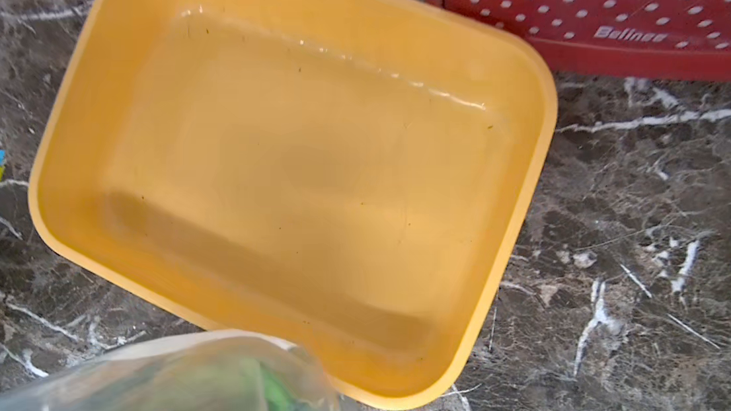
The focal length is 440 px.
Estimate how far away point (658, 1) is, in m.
0.265
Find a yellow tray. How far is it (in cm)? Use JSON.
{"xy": [298, 135], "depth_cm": 38.1}
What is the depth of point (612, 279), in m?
0.340
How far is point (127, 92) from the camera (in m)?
0.392
